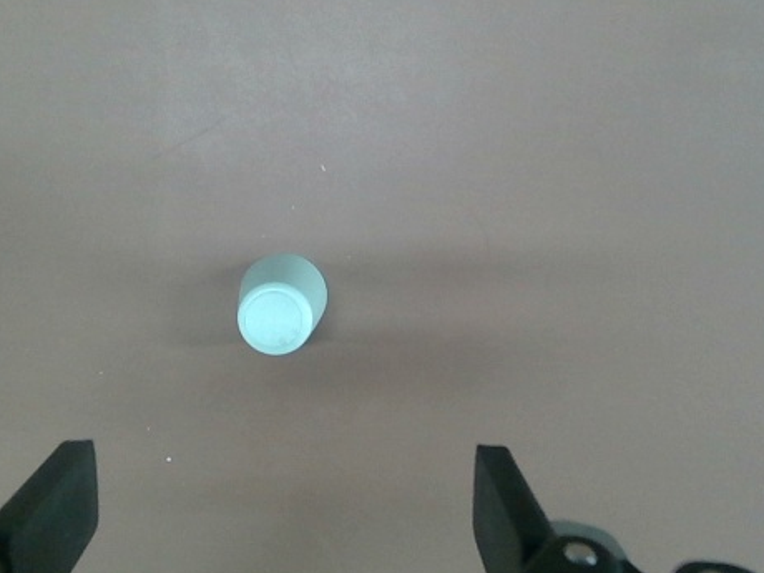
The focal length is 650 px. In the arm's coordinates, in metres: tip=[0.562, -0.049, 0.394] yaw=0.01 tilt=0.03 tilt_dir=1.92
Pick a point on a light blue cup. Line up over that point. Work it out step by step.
Light blue cup: at (284, 289)
Spot straight below the gripper: (322, 254)
Offset right in the image: about -0.027 m
Offset up in the image: about -0.015 m
Image right, in the arm's axes = (cos(yaw), sin(yaw)) = (cos(0.01), sin(0.01)) = (1.000, 0.010)
Image up, in the arm's axes = (-sin(yaw), cos(yaw)) = (-0.010, 1.000)
Move = offset right * image right + offset up * image up = -0.027 * (1.000, 0.010) + (-0.015) * (-0.010, 1.000) = (-0.027, -0.015) m
Goal = tip + move = (0.562, -0.049) + (-0.027, -0.015) = (0.535, -0.064) m
Distance to move = sqrt((-0.027)^2 + (-0.015)^2) = 0.031 m
Lined up before moving (within 0.02 m)? 0.031 >= 0.02, so no
